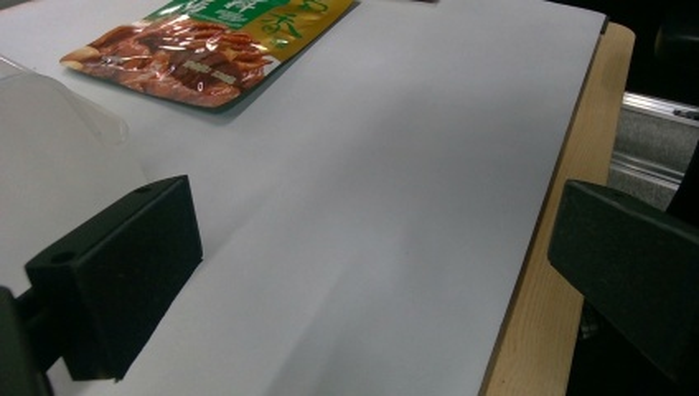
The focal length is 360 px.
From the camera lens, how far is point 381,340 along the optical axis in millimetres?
148

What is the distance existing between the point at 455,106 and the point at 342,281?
16.0 cm

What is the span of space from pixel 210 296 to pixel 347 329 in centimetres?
6.3

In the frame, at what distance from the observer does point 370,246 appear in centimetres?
17.8

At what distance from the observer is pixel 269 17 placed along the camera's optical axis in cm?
31.8

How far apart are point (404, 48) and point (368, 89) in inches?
2.81

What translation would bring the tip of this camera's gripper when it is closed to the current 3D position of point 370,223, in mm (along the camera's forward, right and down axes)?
(74, 1, 6)

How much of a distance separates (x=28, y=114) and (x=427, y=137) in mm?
195

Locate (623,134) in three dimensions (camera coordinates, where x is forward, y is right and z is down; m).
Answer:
(1.184, 0.915, -0.213)

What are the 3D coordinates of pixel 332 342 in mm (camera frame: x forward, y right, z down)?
(147, -7, 59)

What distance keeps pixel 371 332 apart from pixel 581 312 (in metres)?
0.10

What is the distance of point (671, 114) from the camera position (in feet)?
4.00

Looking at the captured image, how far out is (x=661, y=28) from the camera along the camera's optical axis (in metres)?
0.29

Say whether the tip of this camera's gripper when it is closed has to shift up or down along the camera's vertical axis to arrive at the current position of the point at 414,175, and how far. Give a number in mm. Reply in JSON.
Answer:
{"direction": "up", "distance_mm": 21}

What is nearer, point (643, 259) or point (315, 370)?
point (643, 259)

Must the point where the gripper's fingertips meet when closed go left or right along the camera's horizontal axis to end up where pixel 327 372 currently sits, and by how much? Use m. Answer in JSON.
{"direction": "left", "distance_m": 0.018}

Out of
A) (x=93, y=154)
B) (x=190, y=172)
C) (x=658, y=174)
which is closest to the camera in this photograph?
(x=93, y=154)

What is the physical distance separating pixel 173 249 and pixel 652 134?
60.46 inches

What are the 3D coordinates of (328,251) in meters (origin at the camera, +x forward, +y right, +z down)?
(0.176, -0.010, 0.026)

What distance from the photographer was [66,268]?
0.06 m

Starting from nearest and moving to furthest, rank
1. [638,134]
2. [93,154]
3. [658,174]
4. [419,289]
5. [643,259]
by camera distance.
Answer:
[643,259] < [93,154] < [419,289] < [658,174] < [638,134]

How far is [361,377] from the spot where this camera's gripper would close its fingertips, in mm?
67

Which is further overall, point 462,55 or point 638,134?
point 638,134

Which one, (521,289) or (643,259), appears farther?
(521,289)

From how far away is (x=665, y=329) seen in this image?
0.06 m

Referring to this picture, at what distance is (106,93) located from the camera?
0.851 ft

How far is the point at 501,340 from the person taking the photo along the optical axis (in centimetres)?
15.9
